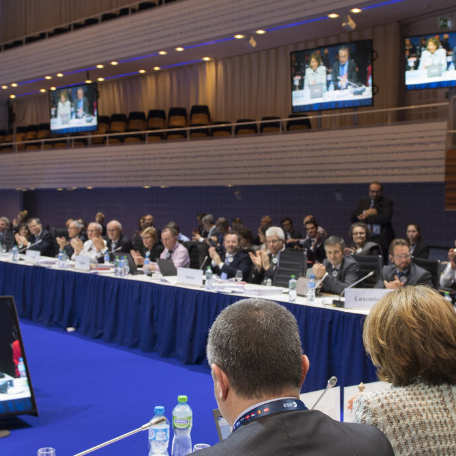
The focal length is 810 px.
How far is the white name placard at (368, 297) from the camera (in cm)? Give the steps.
Endpoints: (343, 293), (385, 294)
Real span ≈ 27.9 cm
Apparent span = √((385 - 343)² + (294 - 293)²) = 42 px
Depth = focal length · real span / apparent span = 810 · 27.9 / 42 = 538.1 cm
